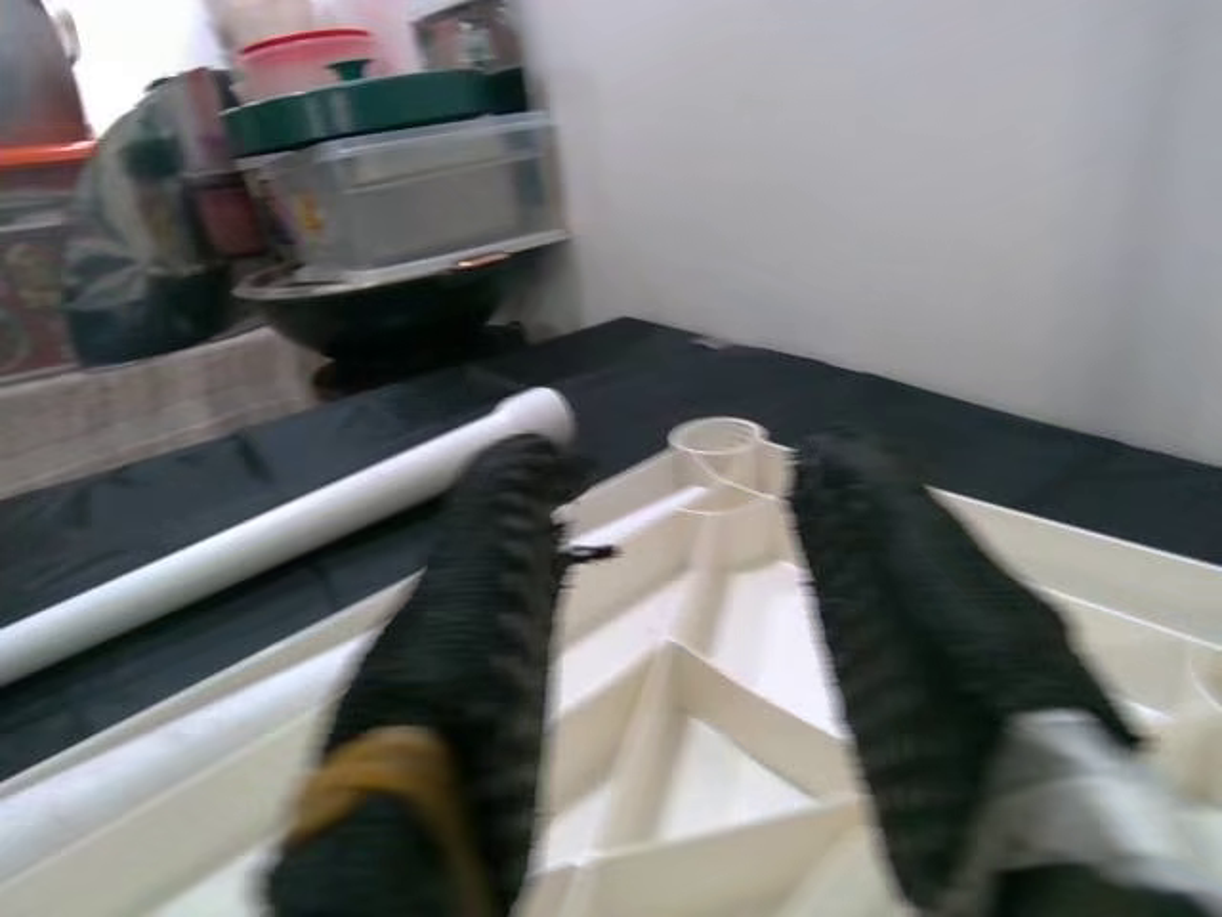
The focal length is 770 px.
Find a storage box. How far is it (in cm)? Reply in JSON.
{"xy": [392, 199], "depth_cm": 88.4}
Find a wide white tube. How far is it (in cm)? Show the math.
Pixel: (409, 478)
Opposite edges: (269, 510), (290, 558)
Size in pixels = sqrt((290 - 269)**2 + (558 - 510)**2) = 52 px
True size ~ 3.3 cm
Distance from the camera = focal length * true size / size in pixels = 770 * 3.3 / 52 = 48.9 cm
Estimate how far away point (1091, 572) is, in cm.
32.0
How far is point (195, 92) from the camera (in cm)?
107.4
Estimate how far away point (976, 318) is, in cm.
57.8
